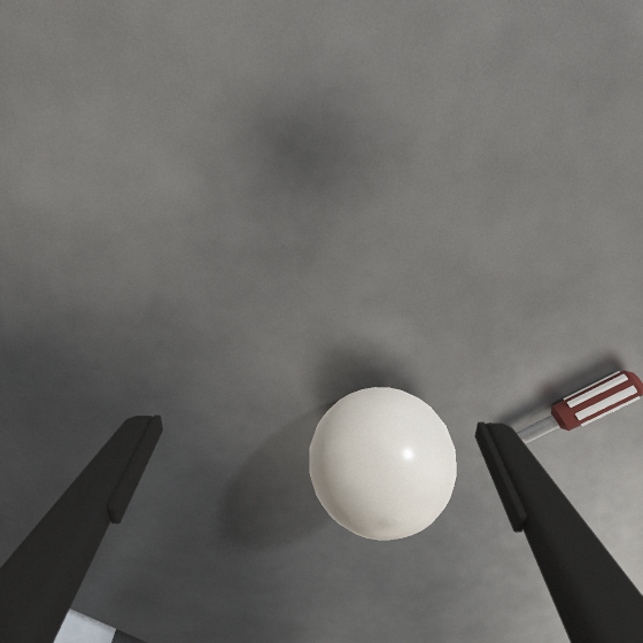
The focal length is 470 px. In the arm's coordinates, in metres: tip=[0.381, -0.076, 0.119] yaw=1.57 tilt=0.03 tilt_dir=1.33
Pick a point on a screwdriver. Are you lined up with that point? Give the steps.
Screwdriver: at (588, 404)
Going straight down, the gripper lands at: (313, 228)
Gap right in the picture ≈ 0.149 m
Gap up in the picture ≈ -0.091 m
Picture right, in the arm's axes = (cos(yaw), sin(yaw)) = (cos(1.57), sin(1.57)) = (0.001, 1.000)
Picture up, in the arm's axes = (-sin(yaw), cos(yaw)) = (-1.000, 0.001)
Move = gap right · picture right + gap up · picture up = 0.149 · (0.001, 1.000) + (-0.091) · (-1.000, 0.001) = (0.091, 0.149) m
Target = tip + move = (0.381, -0.076) + (0.091, 0.149) = (0.472, 0.073) m
Distance to move = √(0.091² + 0.149²) = 0.175 m
Lined up (within 0.02 m)? 0.175 ≥ 0.02, so no
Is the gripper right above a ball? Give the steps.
Ball: at (382, 463)
Going straight down, the gripper lands at: (313, 228)
Gap right in the picture ≈ 0.030 m
Gap up in the picture ≈ -0.084 m
Picture right, in the arm's axes = (cos(yaw), sin(yaw)) = (cos(1.57), sin(1.57)) = (0.001, 1.000)
Picture up, in the arm's axes = (-sin(yaw), cos(yaw)) = (-1.000, 0.001)
Move = gap right · picture right + gap up · picture up = 0.030 · (0.001, 1.000) + (-0.084) · (-1.000, 0.001) = (0.084, 0.030) m
Target = tip + move = (0.381, -0.076) + (0.084, 0.030) = (0.465, -0.046) m
Distance to move = √(0.084² + 0.030²) = 0.089 m
Lined up (within 0.02 m)? 0.089 ≥ 0.02, so no
